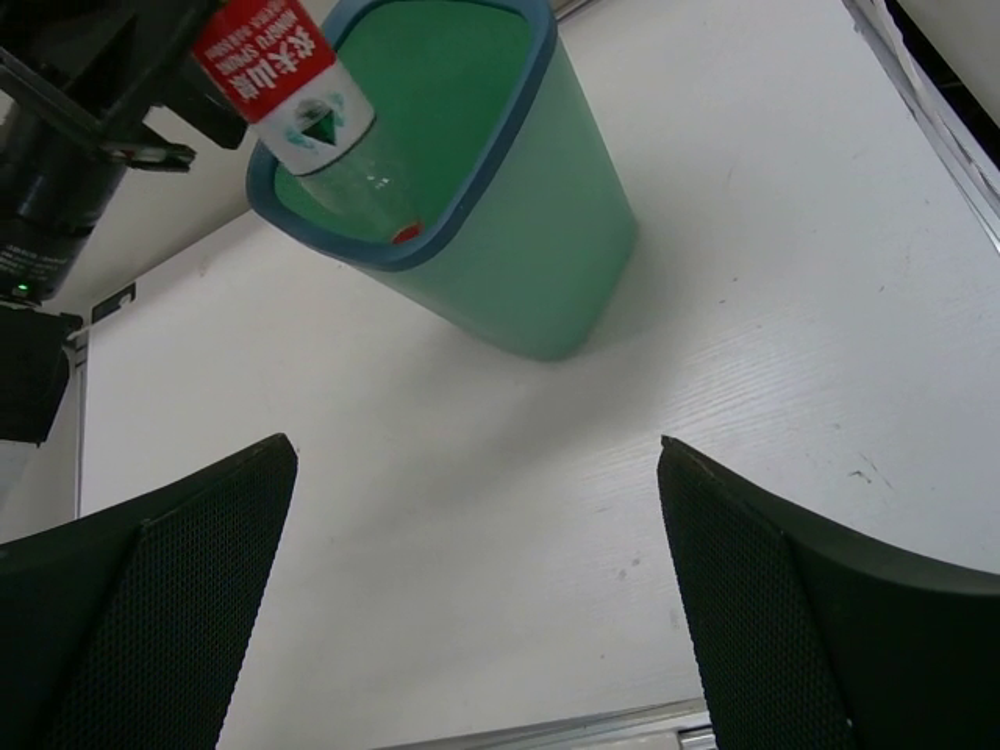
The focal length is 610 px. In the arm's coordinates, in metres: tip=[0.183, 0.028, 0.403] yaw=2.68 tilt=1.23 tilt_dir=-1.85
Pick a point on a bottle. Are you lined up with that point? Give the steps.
Bottle: at (261, 50)
Where the gripper would land, going straight down: (721, 538)
Error right in the image ≈ -0.141 m
Error up in the image ≈ 0.217 m
Image right, in the arm's axes = (cos(yaw), sin(yaw)) = (cos(2.68), sin(2.68)) = (-0.895, 0.445)
Image up, in the arm's axes = (-sin(yaw), cos(yaw)) = (-0.445, -0.895)
Move = error right * image right + error up * image up = -0.141 * (-0.895, 0.445) + 0.217 * (-0.445, -0.895) = (0.030, -0.257) m
New position = tip + move = (0.183, 0.028) + (0.030, -0.257) = (0.213, -0.229) m
Distance to move = sqrt(0.030^2 + (-0.257)^2) = 0.259 m
Lined up (within 0.02 m)? 0.259 >= 0.02, so no
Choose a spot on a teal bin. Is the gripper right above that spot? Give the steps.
Teal bin: at (519, 257)
Where the gripper would land, going straight down: (721, 538)
Error right in the image ≈ -0.089 m
Error up in the image ≈ 0.181 m
Image right, in the arm's axes = (cos(yaw), sin(yaw)) = (cos(2.68), sin(2.68)) = (-0.895, 0.445)
Image up, in the arm's axes = (-sin(yaw), cos(yaw)) = (-0.445, -0.895)
Move = error right * image right + error up * image up = -0.089 * (-0.895, 0.445) + 0.181 * (-0.445, -0.895) = (-0.001, -0.202) m
New position = tip + move = (0.183, 0.028) + (-0.001, -0.202) = (0.182, -0.174) m
Distance to move = sqrt((-0.001)^2 + (-0.202)^2) = 0.202 m
Lined up (within 0.02 m)? 0.202 >= 0.02, so no
